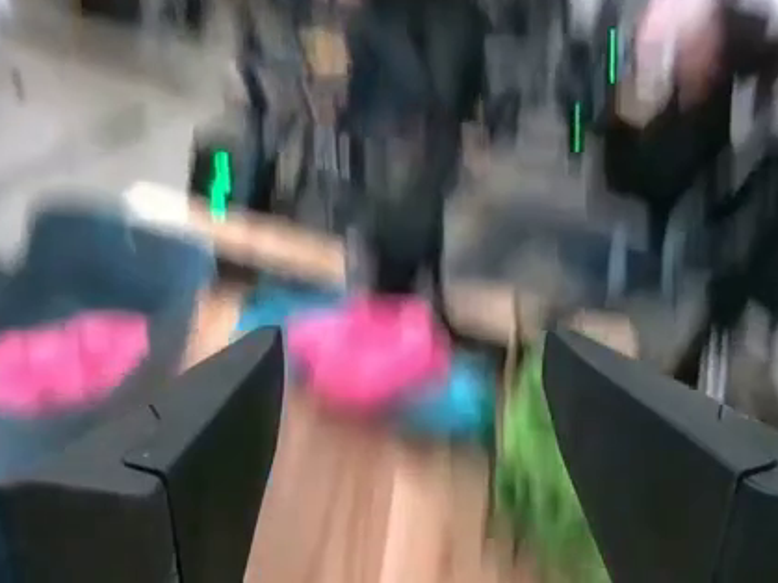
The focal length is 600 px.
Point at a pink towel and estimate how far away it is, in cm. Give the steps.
Location: (368, 348)
Edges: (306, 376), (439, 329)
Size in the image = sqrt((439 - 306)**2 + (376 - 329)**2) = 141 px
True size ~ 14.8 cm
Depth = focal length * true size / size in the image = 600 * 14.8 / 141 = 63.0 cm
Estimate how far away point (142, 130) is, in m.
3.792
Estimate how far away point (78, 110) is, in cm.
379.5
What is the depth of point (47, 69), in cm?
434.2
